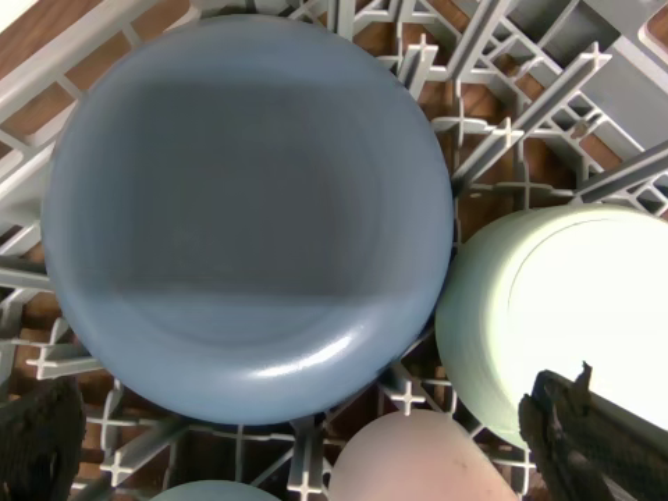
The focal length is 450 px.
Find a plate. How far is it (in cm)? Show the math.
Pixel: (245, 209)
Edge pixels: (104, 363), (392, 75)
Apparent size = √((392 − 104)² + (363 − 75)²) = 407 px
Physical size ≈ 17.3 cm
Depth = focal length × physical size / apparent size = 450 × 17.3 / 407 = 19.1 cm
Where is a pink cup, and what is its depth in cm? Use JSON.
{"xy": [412, 468], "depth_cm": 17.7}
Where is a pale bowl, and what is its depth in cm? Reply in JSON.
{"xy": [594, 320], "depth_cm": 17.3}
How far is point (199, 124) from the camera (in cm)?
18.4
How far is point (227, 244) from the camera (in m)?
0.179
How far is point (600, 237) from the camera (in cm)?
17.7
